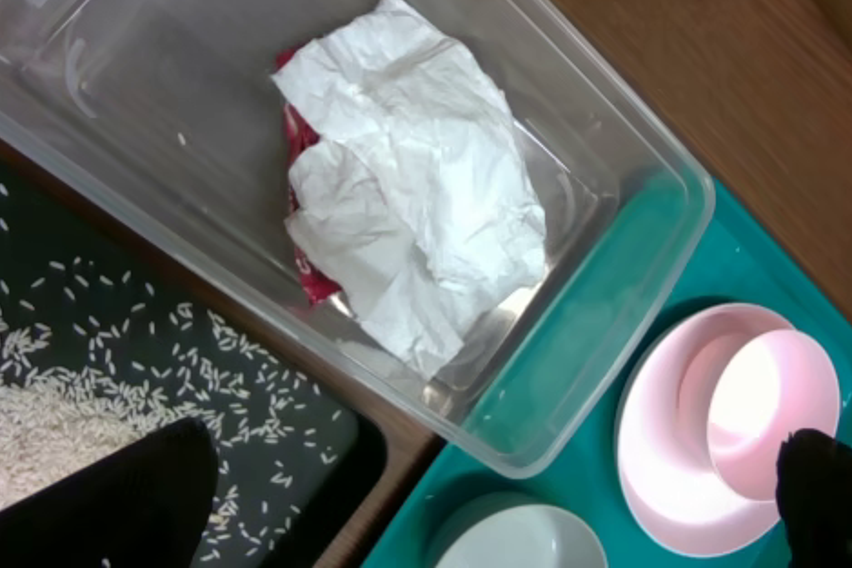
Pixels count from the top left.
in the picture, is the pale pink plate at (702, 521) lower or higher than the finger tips In the picture, the pale pink plate at (702, 521) appears lower than the finger tips.
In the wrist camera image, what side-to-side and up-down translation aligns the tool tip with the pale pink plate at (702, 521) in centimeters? It needs 15.2 cm right and 31.2 cm down.
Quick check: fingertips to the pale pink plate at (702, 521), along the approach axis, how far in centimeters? Looks like 23.5 cm.
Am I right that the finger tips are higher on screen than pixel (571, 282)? No.
